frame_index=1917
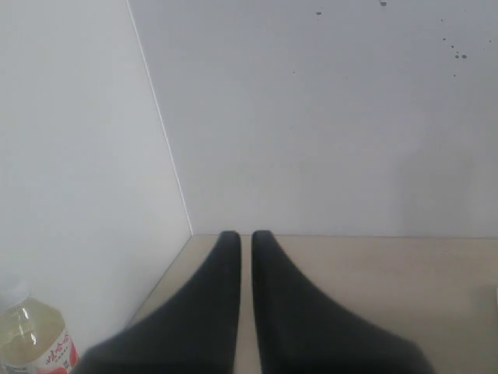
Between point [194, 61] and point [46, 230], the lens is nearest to point [46, 230].
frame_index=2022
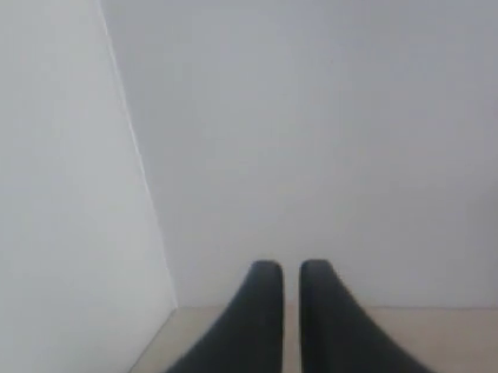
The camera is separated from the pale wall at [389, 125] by 64.8 cm.
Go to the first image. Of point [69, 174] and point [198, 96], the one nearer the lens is point [69, 174].
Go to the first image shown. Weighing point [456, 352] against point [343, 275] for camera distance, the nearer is point [456, 352].
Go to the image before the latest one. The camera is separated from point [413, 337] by 51.5 cm.
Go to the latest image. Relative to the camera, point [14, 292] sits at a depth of 54.1 cm.
